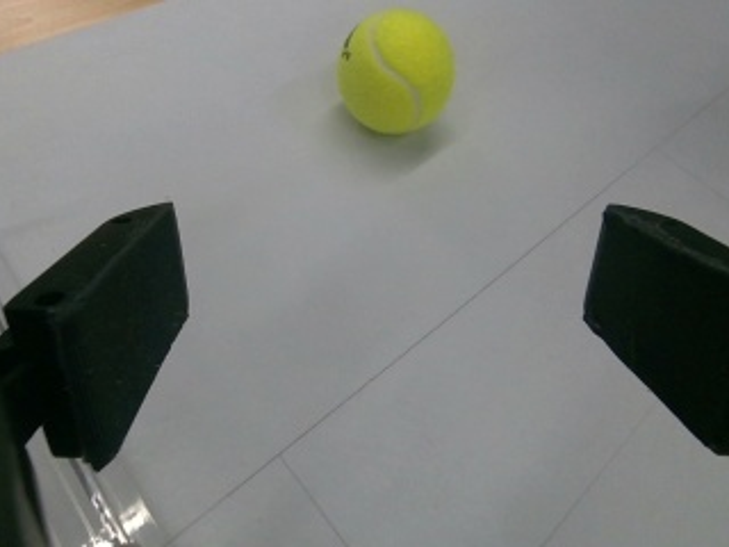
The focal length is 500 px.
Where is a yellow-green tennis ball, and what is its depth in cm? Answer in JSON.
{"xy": [397, 74], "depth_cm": 25.3}
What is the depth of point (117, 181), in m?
0.260
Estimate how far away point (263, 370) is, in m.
0.214
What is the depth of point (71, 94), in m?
0.291
